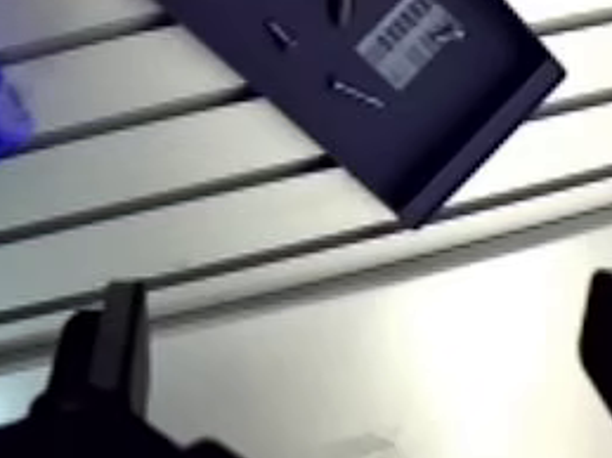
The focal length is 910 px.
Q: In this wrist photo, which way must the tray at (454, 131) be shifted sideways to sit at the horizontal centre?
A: left
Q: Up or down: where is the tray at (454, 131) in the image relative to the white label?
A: down
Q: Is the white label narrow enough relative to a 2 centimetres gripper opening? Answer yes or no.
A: no
